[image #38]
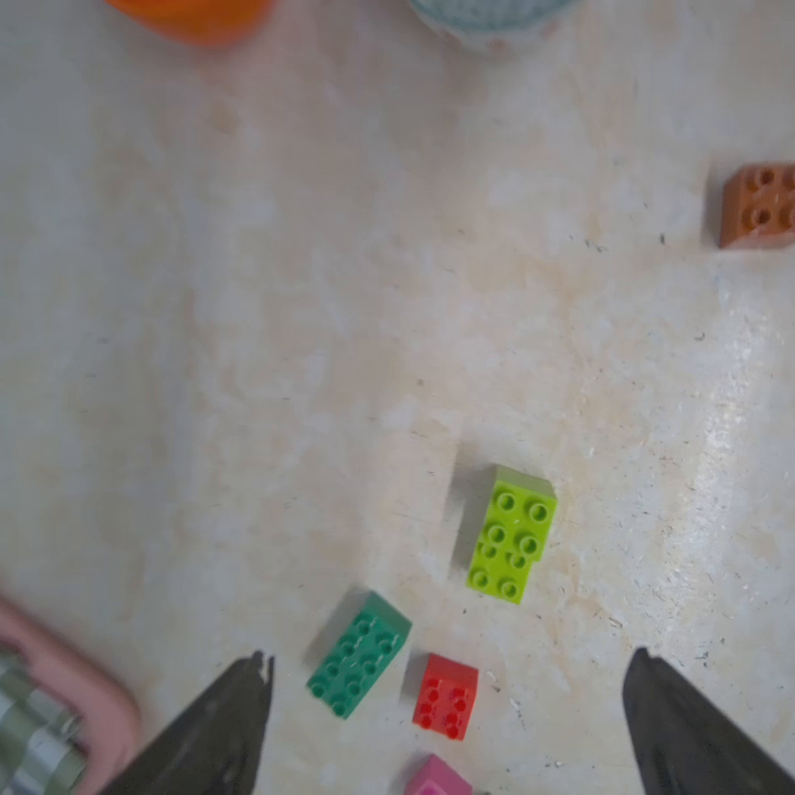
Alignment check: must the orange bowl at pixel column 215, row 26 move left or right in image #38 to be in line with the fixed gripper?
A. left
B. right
B
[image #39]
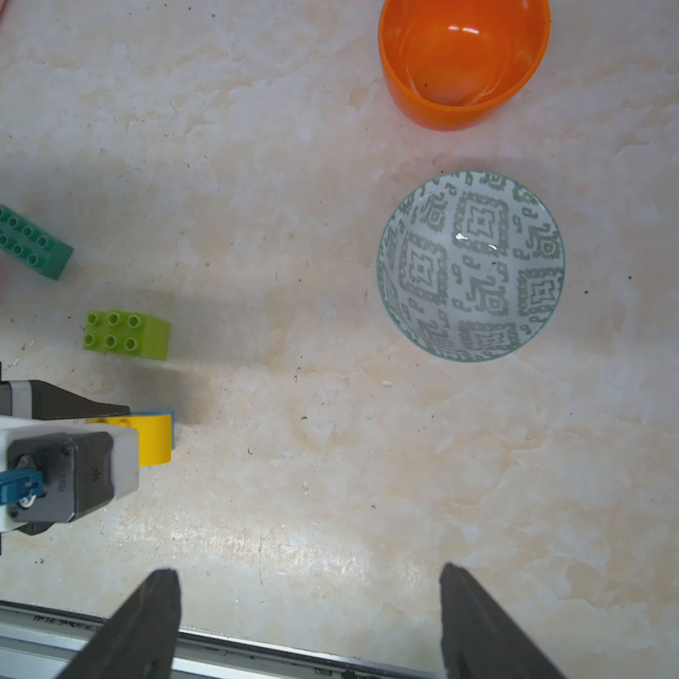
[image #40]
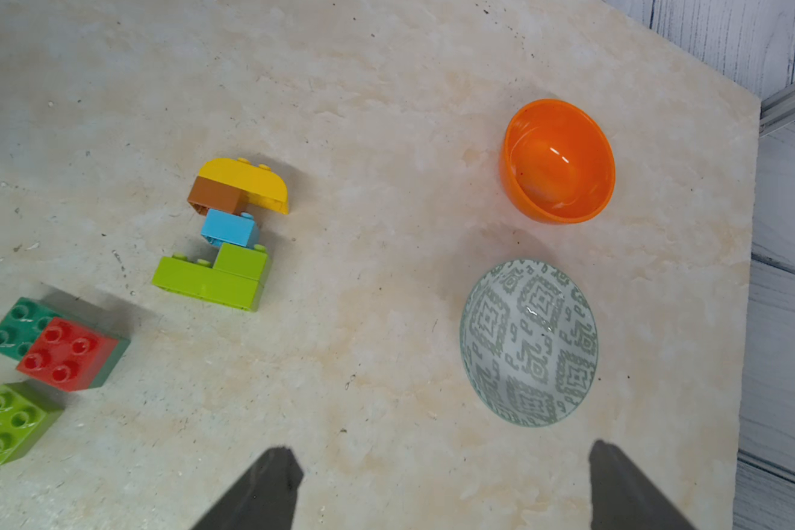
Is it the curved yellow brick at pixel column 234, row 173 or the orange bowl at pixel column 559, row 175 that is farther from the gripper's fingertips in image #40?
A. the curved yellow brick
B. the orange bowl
B
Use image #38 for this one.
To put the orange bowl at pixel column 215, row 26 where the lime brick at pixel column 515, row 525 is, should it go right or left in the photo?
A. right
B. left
A
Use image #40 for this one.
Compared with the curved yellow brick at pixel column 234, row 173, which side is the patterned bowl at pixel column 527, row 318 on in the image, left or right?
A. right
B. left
A
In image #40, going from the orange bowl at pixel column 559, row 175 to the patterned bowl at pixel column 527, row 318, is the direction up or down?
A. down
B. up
A
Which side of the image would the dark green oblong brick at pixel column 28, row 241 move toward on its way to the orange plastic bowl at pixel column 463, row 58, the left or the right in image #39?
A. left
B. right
B
